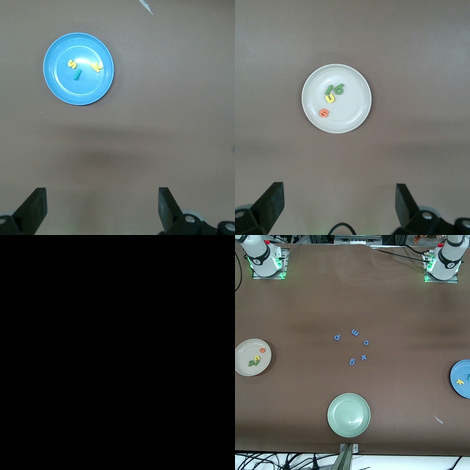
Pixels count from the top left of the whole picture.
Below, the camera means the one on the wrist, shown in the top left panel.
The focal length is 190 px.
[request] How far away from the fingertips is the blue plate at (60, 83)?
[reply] The blue plate at (60, 83) lies roughly 44.8 cm from the fingertips.
